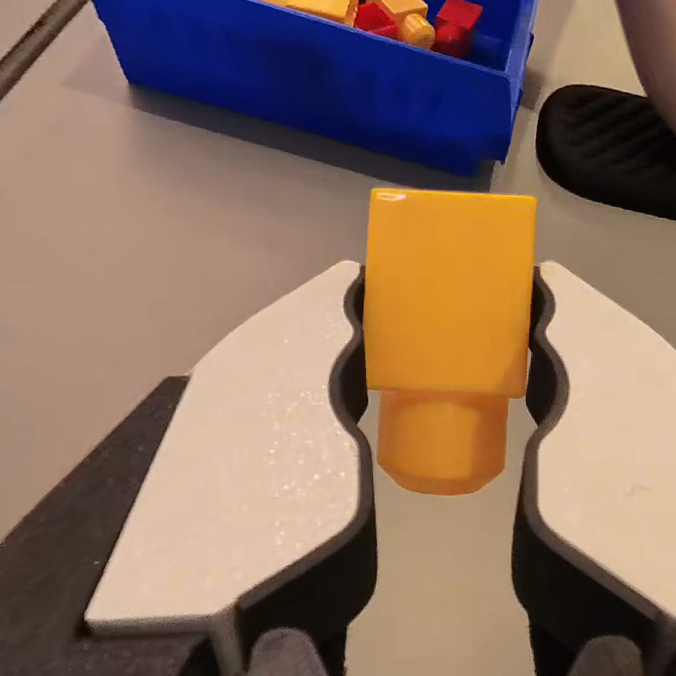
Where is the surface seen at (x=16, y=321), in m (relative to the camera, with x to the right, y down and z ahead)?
(-0.168, -0.011, 0.384)

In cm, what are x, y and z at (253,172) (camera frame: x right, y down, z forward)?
(-5.2, -11.6, 45.1)

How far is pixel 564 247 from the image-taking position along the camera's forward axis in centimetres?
43.0

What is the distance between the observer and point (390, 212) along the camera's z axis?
116 mm

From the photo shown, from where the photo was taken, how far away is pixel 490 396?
11.4 centimetres

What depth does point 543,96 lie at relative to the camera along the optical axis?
0.52 meters

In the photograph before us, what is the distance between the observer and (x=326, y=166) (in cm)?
45.7

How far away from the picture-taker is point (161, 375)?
1.213 feet

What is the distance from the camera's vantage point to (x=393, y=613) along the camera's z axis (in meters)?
0.31

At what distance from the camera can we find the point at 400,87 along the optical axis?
40.3cm

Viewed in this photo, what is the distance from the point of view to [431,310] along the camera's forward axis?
0.378 ft
